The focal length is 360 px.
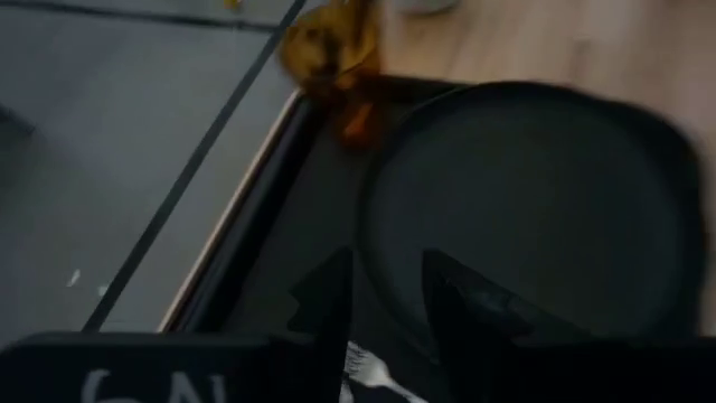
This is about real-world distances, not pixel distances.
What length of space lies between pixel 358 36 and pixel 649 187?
0.272 m

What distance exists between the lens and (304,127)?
15.80 inches

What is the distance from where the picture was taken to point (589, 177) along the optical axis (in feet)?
1.002

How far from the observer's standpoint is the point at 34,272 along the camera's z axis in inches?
59.73

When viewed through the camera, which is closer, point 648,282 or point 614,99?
point 648,282

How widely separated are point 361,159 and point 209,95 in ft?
5.446

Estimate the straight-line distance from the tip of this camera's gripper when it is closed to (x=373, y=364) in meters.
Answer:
0.203

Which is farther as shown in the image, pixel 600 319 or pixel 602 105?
pixel 602 105

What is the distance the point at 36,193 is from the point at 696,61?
2356 millimetres

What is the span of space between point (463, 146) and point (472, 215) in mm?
74

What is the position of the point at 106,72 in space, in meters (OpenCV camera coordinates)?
(-1.469, -0.767, 2.074)

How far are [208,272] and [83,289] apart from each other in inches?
57.81

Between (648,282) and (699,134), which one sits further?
(699,134)

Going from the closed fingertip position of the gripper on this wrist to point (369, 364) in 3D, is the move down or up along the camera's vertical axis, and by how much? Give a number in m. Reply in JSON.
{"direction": "down", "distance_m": 0.106}

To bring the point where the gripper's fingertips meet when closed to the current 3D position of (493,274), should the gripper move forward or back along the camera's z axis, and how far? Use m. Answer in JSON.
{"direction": "forward", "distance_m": 0.181}

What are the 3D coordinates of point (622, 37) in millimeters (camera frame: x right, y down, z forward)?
(269, -171, 367)

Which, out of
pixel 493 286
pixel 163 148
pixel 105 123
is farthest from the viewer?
pixel 105 123

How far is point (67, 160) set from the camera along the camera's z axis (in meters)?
1.792

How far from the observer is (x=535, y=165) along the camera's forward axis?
1.059 ft

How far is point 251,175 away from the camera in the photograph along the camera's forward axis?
388 millimetres

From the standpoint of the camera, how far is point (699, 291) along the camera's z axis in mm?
243

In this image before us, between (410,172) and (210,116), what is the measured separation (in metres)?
1.587

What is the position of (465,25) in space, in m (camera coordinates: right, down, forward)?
(0.126, -0.215, 0.431)

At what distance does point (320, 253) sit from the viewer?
0.338 meters

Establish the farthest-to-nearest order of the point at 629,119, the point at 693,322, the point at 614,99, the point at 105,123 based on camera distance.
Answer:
1. the point at 105,123
2. the point at 614,99
3. the point at 629,119
4. the point at 693,322

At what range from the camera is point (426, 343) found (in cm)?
27.9

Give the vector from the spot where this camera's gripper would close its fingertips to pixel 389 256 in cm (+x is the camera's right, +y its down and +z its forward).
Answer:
(1.6, 2.7, 21.0)
